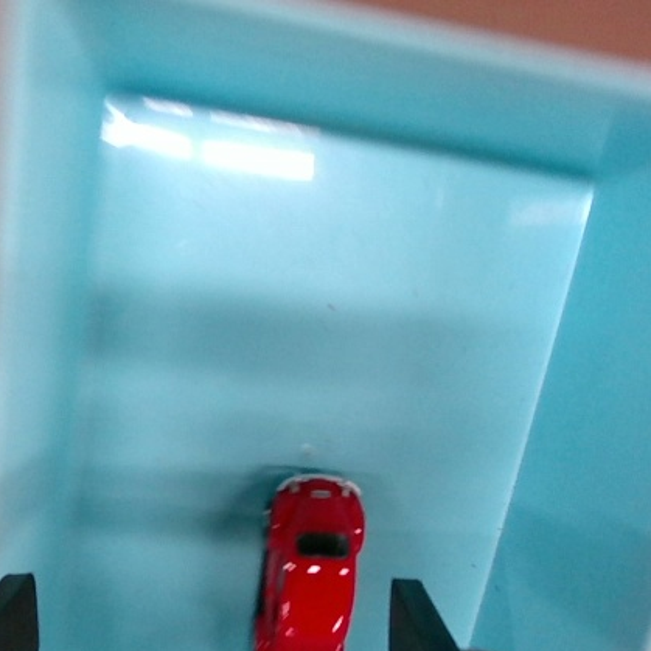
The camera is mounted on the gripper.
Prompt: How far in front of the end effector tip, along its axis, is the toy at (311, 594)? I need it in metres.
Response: 0.087 metres

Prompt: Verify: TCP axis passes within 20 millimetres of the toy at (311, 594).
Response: no

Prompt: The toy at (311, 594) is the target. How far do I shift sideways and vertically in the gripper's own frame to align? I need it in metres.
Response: right by 0.034 metres and down by 0.044 metres

